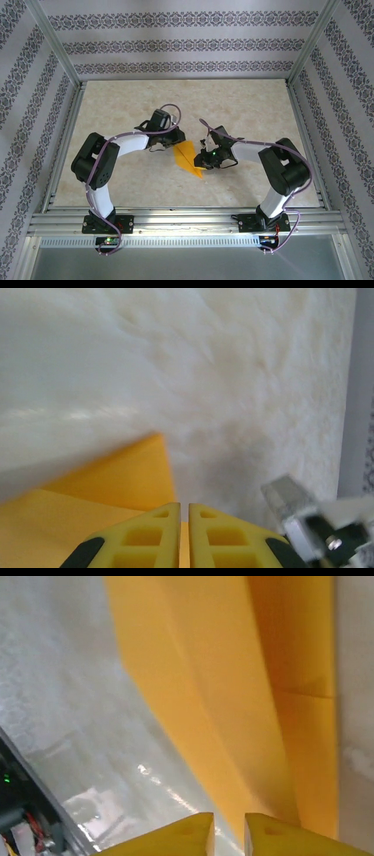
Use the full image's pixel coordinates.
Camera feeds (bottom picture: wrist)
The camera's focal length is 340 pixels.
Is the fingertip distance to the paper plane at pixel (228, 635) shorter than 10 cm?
yes
